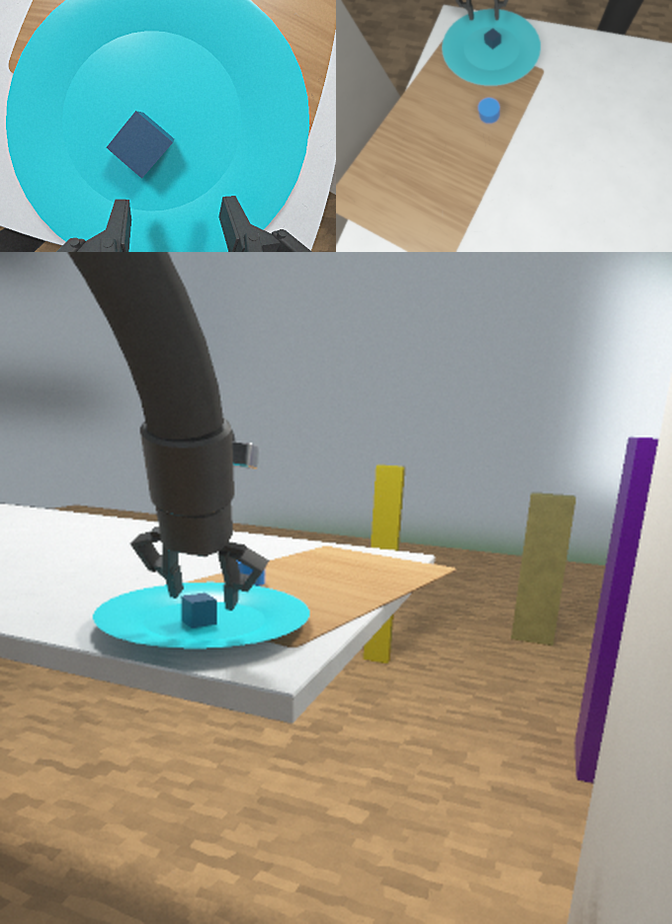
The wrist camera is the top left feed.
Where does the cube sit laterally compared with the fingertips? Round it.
2 cm to the left
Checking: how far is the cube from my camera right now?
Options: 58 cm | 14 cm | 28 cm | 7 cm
14 cm
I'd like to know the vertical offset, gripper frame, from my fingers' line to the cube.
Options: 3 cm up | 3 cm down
3 cm up
